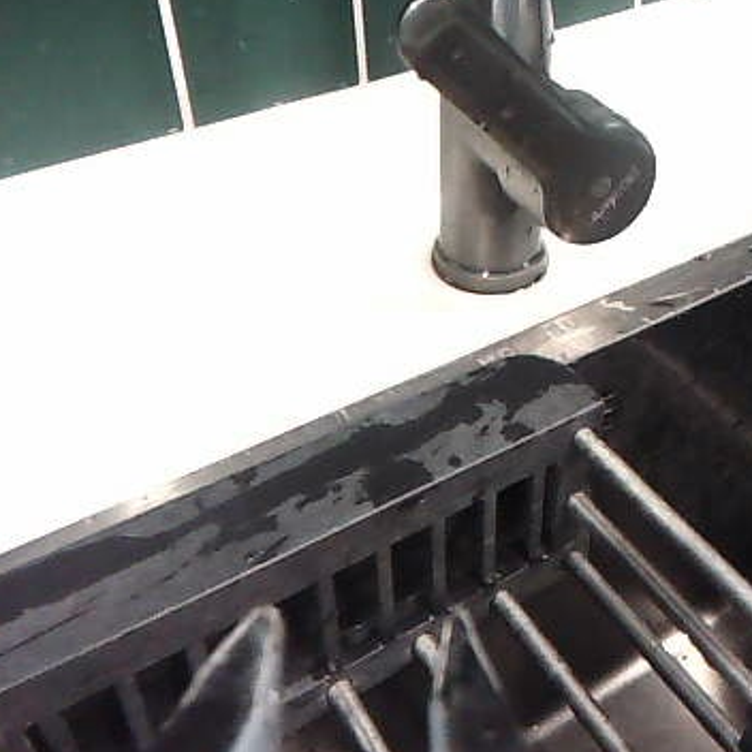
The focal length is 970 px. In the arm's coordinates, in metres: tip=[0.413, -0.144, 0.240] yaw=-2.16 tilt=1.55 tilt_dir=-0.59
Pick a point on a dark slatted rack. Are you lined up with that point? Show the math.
Dark slatted rack: pixel (398, 496)
Spot straight below the gripper: below the picture
Offset right in the picture ≈ -0.019 m
Offset up in the picture ≈ 0.152 m
Picture right, in the arm's axes = (cos(yaw), sin(yaw)) = (cos(-2.16), sin(-2.16)) = (-0.556, -0.831)
Picture up, in the arm's axes = (-sin(yaw), cos(yaw)) = (0.831, -0.556)
Move = offset right * picture right + offset up * picture up = -0.019 * (-0.556, -0.831) + 0.152 * (0.831, -0.556) = (0.137, -0.069) m
Target = tip + move = (0.413, -0.144) + (0.137, -0.069) = (0.550, -0.213) m
Distance to move = sqrt(0.137^2 + (-0.069)^2) = 0.153 m
Lined up (within 0.02 m)? 0.153 >= 0.02, so no
